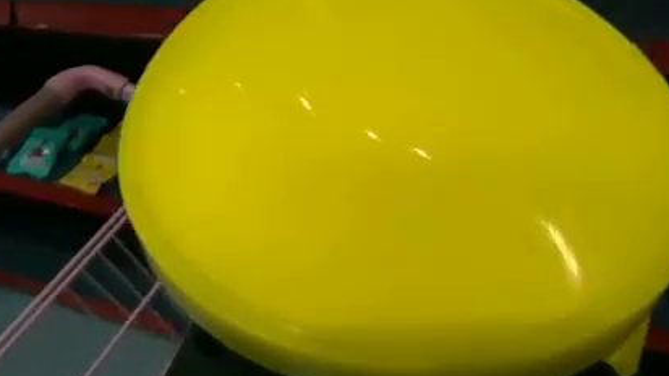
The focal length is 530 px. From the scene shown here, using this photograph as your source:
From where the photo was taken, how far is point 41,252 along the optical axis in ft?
5.592

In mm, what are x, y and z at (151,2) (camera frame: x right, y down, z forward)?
(-262, -265, 780)

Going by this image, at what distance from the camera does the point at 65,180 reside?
1135mm

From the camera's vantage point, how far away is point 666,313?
28.67 inches

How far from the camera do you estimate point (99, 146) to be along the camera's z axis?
1194 millimetres

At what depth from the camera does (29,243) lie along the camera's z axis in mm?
1733

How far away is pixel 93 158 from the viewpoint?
116.7 cm

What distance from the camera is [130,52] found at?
1204mm

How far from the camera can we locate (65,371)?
134.5cm

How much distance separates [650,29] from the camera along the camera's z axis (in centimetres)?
54.4
